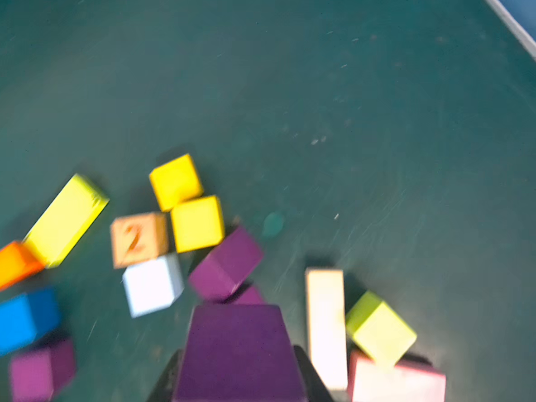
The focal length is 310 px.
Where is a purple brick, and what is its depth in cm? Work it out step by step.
Position in the image: (230, 262)
Edges: (200, 295), (252, 239)
Size in pixels = sqrt((252 - 200)^2 + (295 - 239)^2) = 76 px
Actual size: about 5.7 cm
Depth = focal length * actual size / size in pixels = 310 * 5.7 / 76 = 23.2 cm
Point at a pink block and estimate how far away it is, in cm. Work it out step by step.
Position in the image: (405, 390)
Edges: (349, 377), (444, 396)
Size in pixels = sqrt((444 - 349)^2 + (396 - 377)^2) = 97 px
Actual size: about 6.4 cm
Depth = focal length * actual size / size in pixels = 310 * 6.4 / 97 = 20.5 cm
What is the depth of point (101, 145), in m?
0.257
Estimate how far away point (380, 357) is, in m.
0.200
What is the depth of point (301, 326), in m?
0.234
